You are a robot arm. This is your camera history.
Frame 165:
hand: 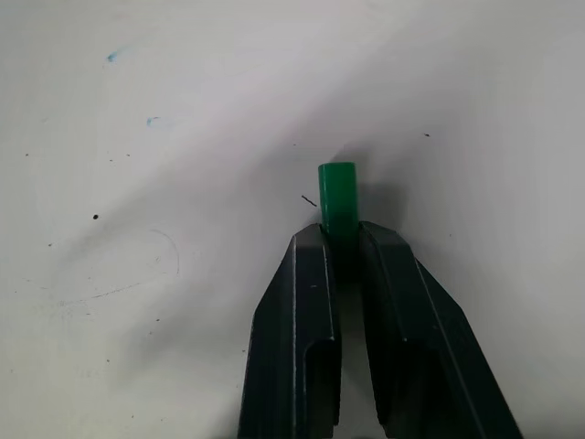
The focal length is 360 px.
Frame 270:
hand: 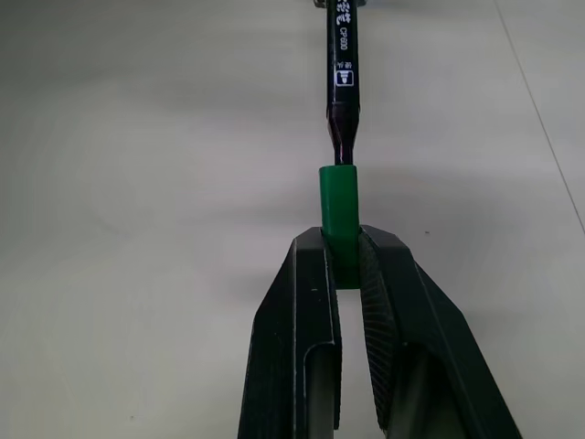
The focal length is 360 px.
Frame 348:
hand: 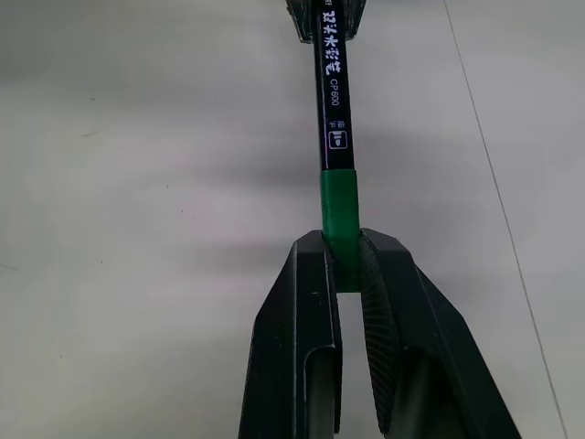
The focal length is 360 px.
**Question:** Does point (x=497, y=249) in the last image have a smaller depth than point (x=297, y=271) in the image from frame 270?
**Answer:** No

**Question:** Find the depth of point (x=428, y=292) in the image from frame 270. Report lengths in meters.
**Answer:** 0.067 m

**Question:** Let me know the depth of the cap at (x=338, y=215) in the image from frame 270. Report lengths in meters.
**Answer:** 0.095 m

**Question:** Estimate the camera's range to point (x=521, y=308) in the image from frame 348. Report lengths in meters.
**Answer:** 0.227 m

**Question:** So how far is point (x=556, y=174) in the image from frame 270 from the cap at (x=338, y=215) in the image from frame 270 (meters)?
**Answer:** 0.240 m

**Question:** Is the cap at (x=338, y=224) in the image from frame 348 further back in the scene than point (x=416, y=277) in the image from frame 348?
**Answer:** Yes

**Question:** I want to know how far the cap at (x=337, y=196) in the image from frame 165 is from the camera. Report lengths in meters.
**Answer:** 0.094 m

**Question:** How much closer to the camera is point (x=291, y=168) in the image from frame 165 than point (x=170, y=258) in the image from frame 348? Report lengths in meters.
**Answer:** 0.061 m

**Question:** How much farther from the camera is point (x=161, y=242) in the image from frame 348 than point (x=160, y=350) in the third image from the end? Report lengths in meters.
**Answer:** 0.071 m

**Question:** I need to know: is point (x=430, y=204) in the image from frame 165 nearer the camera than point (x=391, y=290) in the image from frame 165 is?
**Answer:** No

